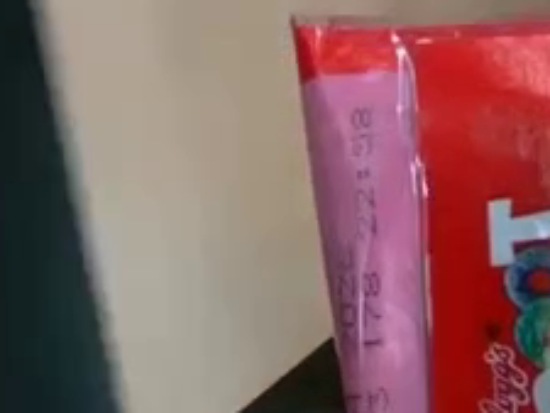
**Question:** Estimate the distance between the camera and the spot at x=419, y=69. I need it in millimeters. Answer in a sentence.
**Answer:** The distance from the camera to the spot at x=419, y=69 is 78 mm.

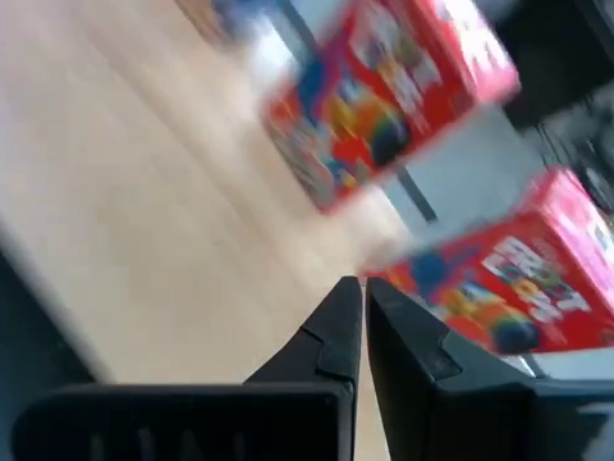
**Question:** Estimate the distance between the camera and the spot at x=536, y=109. I need it in millimeters. Answer in a sentence.
**Answer:** The distance from the camera to the spot at x=536, y=109 is 2108 mm.

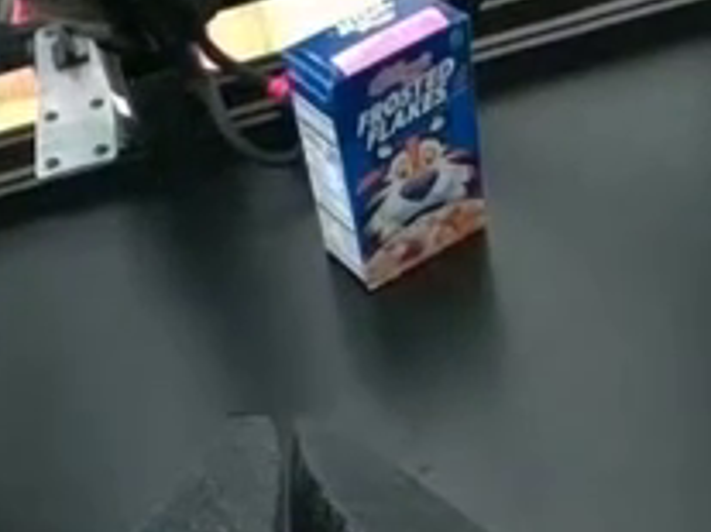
**Question:** Estimate the distance between the camera and the spot at x=91, y=121. I need it in millimeters. Answer in a sentence.
**Answer:** The distance from the camera to the spot at x=91, y=121 is 667 mm.

